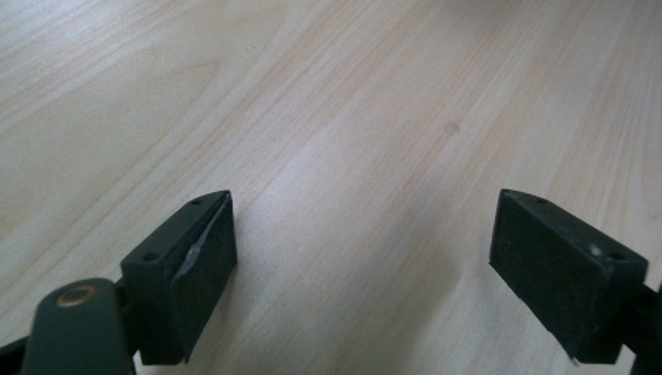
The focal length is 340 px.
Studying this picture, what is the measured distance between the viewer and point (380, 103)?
5.28 inches

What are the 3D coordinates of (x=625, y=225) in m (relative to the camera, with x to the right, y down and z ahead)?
(0.111, 0.014, 0.127)

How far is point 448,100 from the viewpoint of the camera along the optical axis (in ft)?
0.456

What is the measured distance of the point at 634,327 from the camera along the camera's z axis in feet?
0.204

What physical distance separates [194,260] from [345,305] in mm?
55

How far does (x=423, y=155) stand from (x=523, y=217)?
0.166ft

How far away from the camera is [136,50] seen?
0.421 ft

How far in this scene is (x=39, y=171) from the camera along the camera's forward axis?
0.354ft

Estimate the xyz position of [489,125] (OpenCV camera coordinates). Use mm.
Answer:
(64, -25, 137)

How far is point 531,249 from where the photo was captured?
0.264 feet

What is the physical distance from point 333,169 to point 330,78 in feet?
0.130

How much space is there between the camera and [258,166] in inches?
4.65

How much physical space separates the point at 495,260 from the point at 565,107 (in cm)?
8.7

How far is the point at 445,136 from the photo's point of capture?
5.21 inches

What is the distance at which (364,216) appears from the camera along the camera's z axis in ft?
0.382

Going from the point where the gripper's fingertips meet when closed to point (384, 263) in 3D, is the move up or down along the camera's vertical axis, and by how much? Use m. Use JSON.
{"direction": "down", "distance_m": 0.017}

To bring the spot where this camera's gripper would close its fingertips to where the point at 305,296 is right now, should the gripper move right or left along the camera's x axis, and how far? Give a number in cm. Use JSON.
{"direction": "left", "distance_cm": 1.8}

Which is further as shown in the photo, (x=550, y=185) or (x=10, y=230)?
(x=550, y=185)

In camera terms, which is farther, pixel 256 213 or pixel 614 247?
pixel 256 213

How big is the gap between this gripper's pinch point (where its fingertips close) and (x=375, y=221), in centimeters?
0.7

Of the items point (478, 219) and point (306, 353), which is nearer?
point (306, 353)

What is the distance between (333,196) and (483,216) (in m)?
0.055

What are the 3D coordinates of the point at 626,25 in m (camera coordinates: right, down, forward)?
(0.151, -0.083, 0.173)

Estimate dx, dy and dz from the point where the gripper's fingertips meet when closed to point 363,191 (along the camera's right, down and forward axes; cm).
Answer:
(0.2, -0.6, 0.6)

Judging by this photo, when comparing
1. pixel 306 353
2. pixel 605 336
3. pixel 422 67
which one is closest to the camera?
pixel 605 336

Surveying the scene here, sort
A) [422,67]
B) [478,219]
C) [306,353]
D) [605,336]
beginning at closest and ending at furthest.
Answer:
1. [605,336]
2. [306,353]
3. [478,219]
4. [422,67]

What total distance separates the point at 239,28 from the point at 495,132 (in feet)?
0.369
